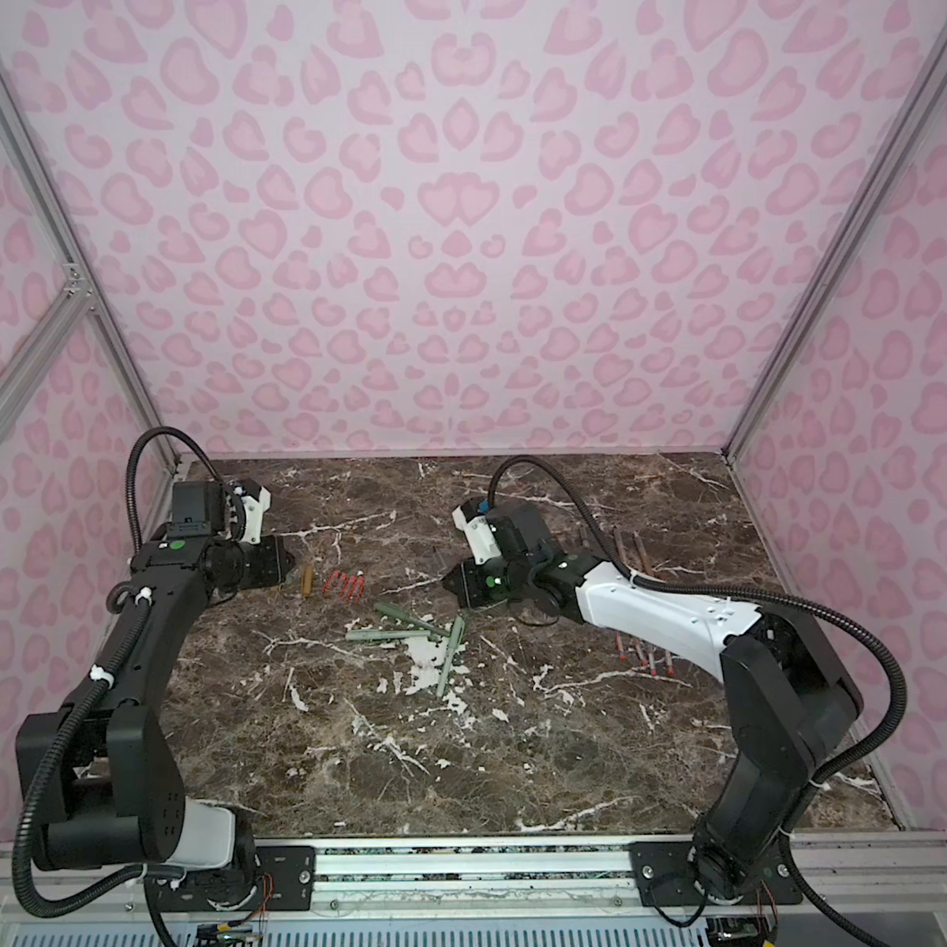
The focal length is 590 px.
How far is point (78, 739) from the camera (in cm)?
40.6
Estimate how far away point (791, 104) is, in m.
0.79
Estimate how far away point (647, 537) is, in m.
1.09
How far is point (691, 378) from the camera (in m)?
1.14
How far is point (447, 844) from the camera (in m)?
0.78
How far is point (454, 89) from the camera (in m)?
0.79
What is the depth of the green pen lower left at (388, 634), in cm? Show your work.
Edge pixels: (346, 634), (429, 634)
Actual size ≈ 13.7 cm
Size in pixels = 429 − 346 = 83 px
Depth = focal length × actual size / size in pixels = 590 × 13.7 / 83 = 97.4 cm
